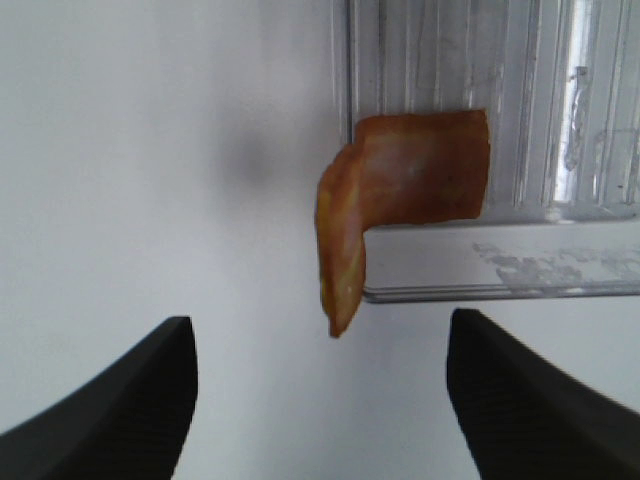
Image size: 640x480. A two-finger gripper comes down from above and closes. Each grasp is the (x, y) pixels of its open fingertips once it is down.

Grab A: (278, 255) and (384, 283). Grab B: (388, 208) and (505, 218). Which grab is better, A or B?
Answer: A

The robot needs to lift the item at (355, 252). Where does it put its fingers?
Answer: [[272, 216], [395, 221]]

